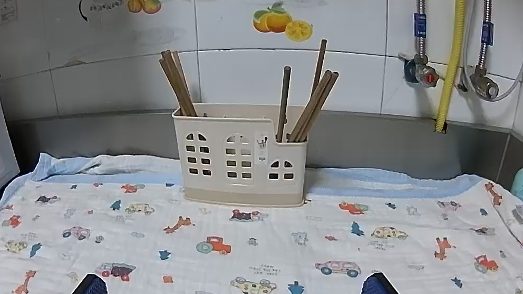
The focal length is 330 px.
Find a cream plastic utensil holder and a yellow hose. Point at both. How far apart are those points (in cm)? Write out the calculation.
Cream plastic utensil holder: pixel (234, 160), depth ≈ 47.0 cm
Yellow hose: pixel (451, 70), depth ≈ 45.5 cm
Difference across the image ≈ 42.2 cm
Depth difference = 47.0 - 45.5 = 1.5 cm
Distance = sqrt(difference across the image^2 + depth difference^2) = sqrt(42.2^2 + 1.5^2) = 42.2 cm
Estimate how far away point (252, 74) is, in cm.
54.4
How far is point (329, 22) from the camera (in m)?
0.48
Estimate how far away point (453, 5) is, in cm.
40.6
